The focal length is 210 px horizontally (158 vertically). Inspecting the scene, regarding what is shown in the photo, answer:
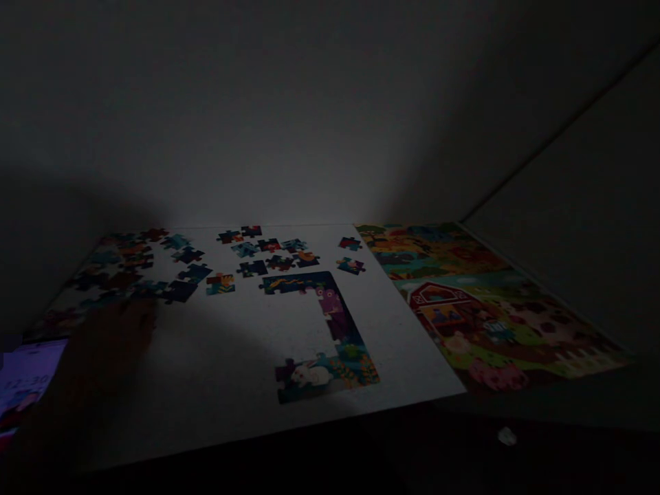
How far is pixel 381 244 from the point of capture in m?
0.536

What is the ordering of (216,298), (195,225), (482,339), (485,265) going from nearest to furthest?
(216,298) < (482,339) < (195,225) < (485,265)

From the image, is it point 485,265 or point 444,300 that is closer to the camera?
point 444,300

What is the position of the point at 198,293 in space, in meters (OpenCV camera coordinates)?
(-0.222, 0.104, 0.335)

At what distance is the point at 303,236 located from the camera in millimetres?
502

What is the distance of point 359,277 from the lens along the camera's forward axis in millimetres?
431

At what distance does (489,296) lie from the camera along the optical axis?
46.3 cm

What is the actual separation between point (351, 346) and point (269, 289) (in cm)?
17.5

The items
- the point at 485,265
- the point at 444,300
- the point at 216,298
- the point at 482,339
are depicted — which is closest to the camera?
the point at 216,298

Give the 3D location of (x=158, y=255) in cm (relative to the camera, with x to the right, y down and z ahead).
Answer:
(-34.0, 2.0, 38.4)

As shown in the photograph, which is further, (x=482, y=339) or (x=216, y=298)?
(x=482, y=339)

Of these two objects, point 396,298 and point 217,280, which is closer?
point 217,280

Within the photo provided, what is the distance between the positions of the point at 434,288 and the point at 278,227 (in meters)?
0.378

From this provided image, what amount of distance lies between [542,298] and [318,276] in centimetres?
46.0

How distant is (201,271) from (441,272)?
0.492 meters

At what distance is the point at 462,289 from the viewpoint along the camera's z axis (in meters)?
0.463

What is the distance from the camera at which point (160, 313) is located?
0.296 meters

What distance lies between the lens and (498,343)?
37.8cm

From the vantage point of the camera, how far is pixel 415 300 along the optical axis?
41.2 centimetres

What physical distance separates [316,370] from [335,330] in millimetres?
74

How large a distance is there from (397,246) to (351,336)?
1.001ft

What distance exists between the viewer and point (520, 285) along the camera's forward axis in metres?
0.513

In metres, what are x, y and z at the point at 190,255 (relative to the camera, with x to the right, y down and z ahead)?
(-0.280, 0.021, 0.399)
